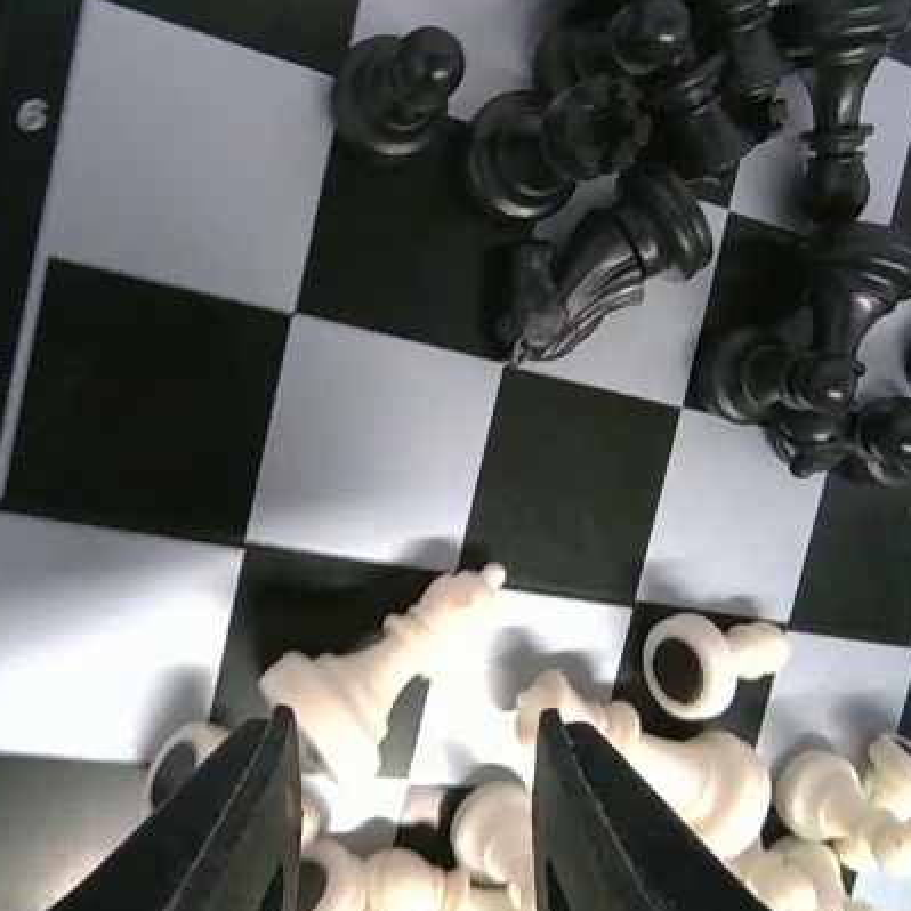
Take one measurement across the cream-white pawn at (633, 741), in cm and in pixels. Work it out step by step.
Actual size ≈ 4.1 cm
Opposite edges: (533, 683), (763, 818)
Size in the image = sqrt((763 - 533)^2 + (818 - 683)^2) = 267 px
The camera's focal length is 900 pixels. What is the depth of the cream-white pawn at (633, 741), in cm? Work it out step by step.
Distance from the camera = focal length * actual size / size in the image = 900 * 4.1 / 267 = 13.8 cm
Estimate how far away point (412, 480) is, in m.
0.129
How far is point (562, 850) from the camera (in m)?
0.084
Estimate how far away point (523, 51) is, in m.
0.124
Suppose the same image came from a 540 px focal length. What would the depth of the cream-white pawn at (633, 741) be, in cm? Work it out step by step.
Distance from the camera = focal length * actual size / size in the image = 540 * 4.1 / 267 = 8.3 cm
